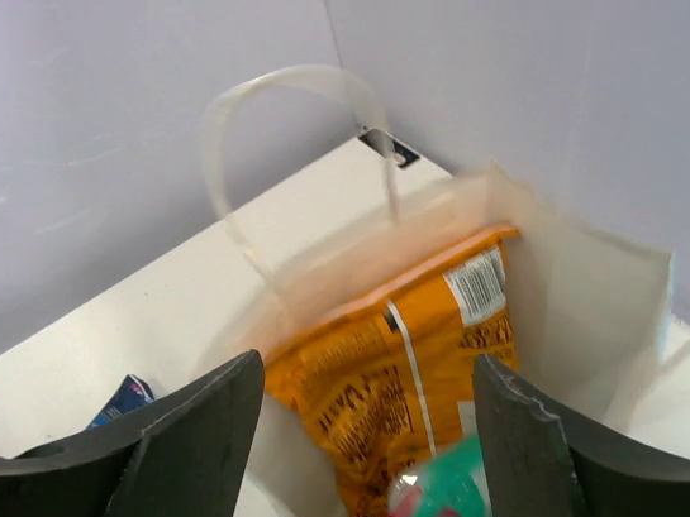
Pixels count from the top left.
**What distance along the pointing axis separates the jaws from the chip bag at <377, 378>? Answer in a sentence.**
The approach-axis offset between the TCP and the chip bag at <377, 378> is 0.067 m.

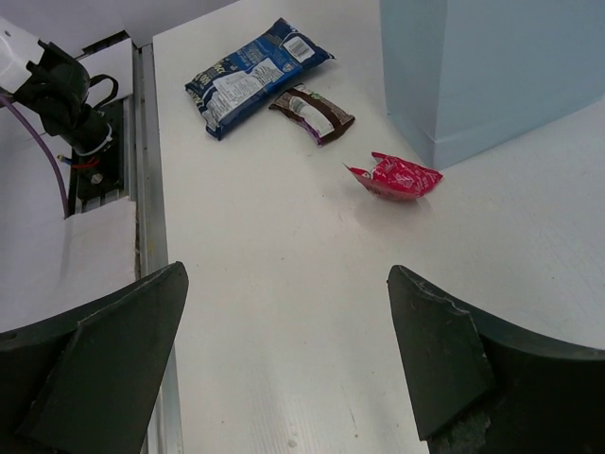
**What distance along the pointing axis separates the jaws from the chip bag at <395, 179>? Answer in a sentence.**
The approach-axis offset between the TCP and the chip bag at <395, 179> is 0.202 m.

